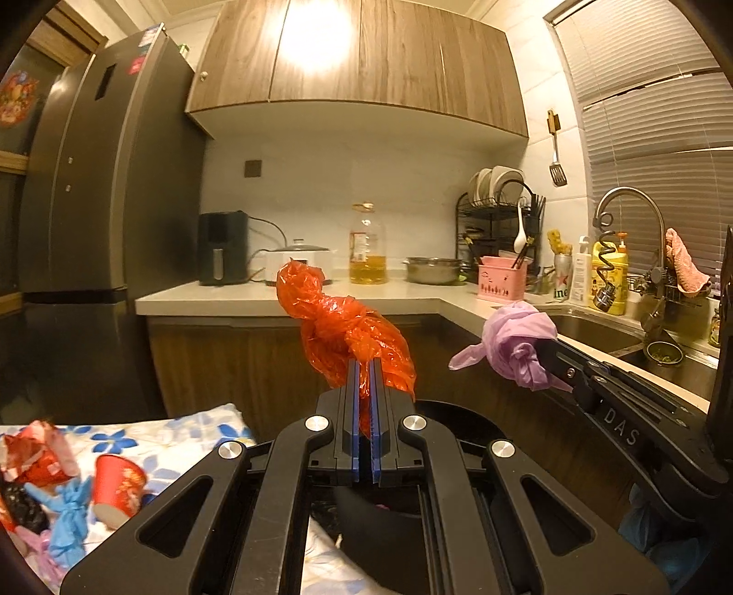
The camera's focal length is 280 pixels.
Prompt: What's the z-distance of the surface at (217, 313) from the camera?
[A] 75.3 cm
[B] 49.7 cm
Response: A

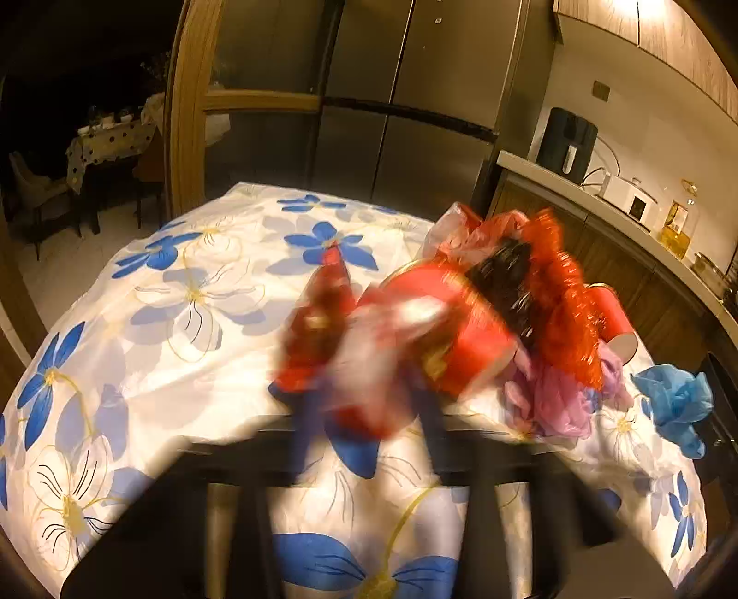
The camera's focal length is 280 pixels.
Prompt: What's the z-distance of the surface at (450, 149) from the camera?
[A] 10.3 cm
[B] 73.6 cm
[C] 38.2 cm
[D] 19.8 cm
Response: B

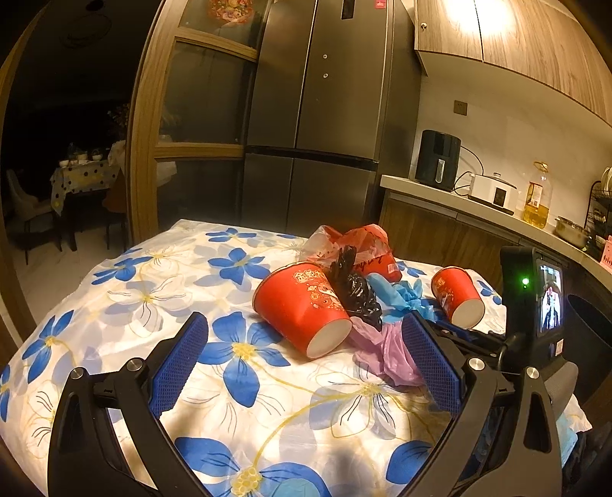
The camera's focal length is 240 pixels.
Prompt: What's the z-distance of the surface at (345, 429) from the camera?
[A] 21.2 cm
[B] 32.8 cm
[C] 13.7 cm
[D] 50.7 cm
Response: C

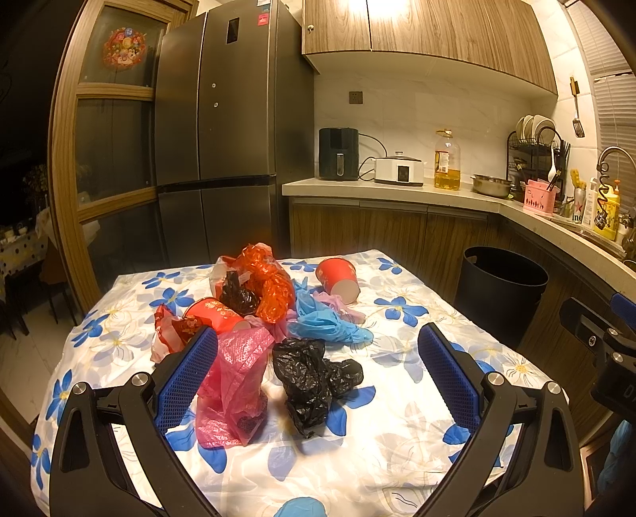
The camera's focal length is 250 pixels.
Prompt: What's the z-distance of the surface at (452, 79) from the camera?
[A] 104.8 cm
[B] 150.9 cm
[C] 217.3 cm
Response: A

